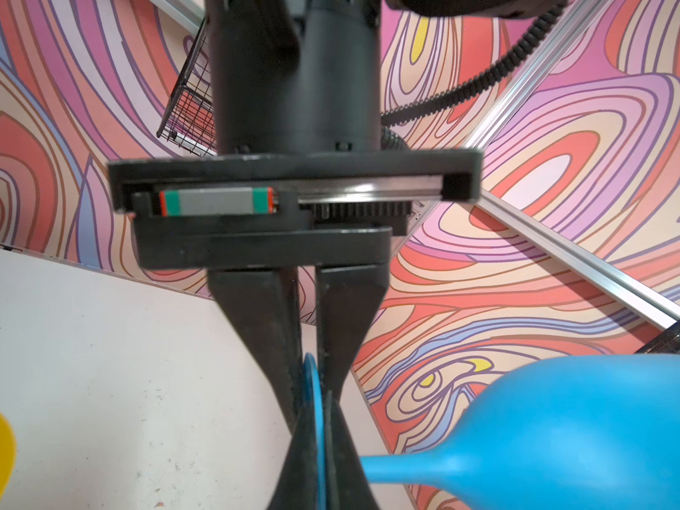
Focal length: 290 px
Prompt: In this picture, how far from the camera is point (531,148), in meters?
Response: 0.60m

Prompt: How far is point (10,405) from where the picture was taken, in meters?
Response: 0.25m

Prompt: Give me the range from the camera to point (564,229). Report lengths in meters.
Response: 0.52m

